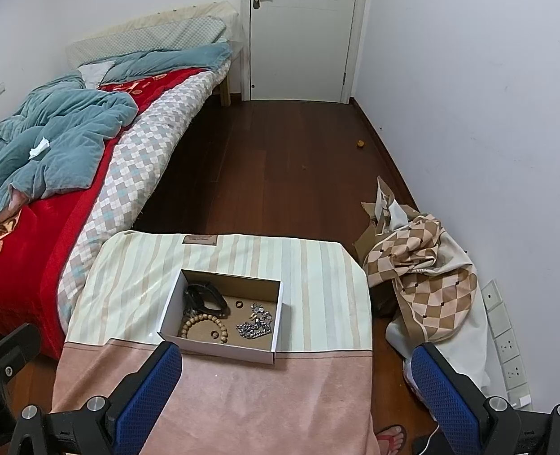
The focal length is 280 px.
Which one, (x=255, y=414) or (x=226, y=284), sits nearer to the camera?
(x=255, y=414)

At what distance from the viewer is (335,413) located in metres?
0.346

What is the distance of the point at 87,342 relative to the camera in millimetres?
400

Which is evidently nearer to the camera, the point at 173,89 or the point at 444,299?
the point at 444,299

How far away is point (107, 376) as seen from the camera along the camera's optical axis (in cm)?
36.0

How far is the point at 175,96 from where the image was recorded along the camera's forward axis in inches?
45.04

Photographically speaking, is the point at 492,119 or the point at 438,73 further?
the point at 438,73

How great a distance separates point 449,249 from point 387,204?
0.294 metres

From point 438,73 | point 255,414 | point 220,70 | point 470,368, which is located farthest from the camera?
point 220,70

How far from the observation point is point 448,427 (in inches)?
2.33

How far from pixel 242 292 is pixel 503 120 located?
2.917ft

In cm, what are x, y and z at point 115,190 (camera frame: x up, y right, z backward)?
(11.6, -46.1, -67.4)

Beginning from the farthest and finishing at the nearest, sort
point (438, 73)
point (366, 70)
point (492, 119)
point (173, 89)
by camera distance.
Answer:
point (366, 70) > point (173, 89) > point (438, 73) > point (492, 119)

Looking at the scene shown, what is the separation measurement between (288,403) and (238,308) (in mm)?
186

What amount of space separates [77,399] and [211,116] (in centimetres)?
208.7

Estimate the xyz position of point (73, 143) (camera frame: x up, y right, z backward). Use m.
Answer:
(0.289, -0.651, -0.667)

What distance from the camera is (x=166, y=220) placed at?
1249mm

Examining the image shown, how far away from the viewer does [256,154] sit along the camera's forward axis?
5.364ft

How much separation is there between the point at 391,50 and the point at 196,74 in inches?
45.44

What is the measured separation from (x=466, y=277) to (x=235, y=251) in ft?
2.197

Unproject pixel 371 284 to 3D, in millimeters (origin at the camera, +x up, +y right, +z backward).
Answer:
(-165, 272, -775)

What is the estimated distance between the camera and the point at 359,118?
208.4 centimetres

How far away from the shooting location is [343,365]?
0.401 meters
